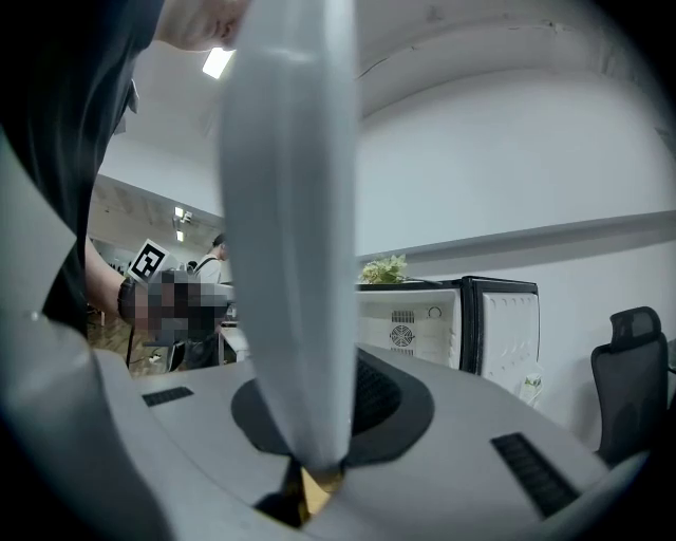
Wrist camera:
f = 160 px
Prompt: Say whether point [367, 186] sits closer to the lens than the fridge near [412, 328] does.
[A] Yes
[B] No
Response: B

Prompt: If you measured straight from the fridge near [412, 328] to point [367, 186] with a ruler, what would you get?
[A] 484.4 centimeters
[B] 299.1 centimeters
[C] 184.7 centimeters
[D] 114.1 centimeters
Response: D

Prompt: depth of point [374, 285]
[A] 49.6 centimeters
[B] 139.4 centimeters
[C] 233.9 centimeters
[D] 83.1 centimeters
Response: A

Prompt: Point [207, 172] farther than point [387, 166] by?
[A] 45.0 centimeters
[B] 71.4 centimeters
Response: B

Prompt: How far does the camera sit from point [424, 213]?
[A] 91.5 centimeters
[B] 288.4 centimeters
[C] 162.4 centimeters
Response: A

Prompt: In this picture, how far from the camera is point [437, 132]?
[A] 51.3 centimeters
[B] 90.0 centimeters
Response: B

